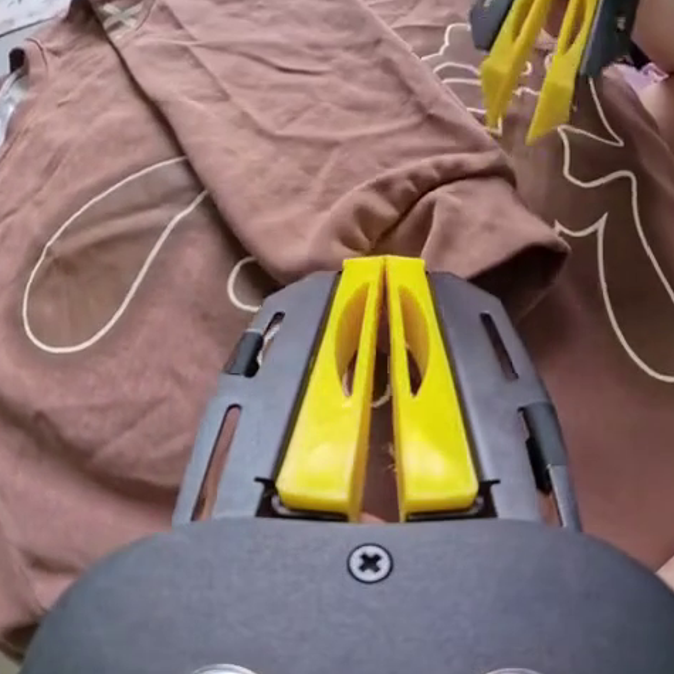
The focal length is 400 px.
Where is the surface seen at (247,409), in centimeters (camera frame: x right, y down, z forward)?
(-1.8, 1.5, 8.2)

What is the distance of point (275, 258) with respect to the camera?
0.202 metres

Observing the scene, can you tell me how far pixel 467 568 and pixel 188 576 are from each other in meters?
0.040

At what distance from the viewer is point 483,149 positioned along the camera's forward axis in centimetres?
21.1

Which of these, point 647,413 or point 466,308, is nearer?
point 466,308

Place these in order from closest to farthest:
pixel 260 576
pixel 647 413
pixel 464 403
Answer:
pixel 260 576
pixel 464 403
pixel 647 413

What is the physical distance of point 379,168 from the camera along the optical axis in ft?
0.741

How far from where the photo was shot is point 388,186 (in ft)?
0.649

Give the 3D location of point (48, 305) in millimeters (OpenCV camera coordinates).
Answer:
(-181, -10, 216)

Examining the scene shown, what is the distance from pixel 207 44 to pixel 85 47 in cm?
17.3

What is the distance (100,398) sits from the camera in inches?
7.67

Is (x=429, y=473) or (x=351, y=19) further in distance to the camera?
(x=351, y=19)

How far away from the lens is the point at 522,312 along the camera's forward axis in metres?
0.188

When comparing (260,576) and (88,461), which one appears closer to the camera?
(260,576)

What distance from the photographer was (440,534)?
0.055m

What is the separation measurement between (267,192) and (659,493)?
27.7cm

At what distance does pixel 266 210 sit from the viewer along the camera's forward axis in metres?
0.218

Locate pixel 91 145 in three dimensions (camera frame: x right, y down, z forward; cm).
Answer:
(-19.6, -13.6, 25.3)

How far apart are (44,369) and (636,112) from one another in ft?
1.549

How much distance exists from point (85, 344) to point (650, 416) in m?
0.311

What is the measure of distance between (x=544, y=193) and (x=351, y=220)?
127 millimetres

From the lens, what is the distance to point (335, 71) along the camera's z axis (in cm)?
25.3

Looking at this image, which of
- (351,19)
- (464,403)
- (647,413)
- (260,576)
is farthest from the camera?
(351,19)
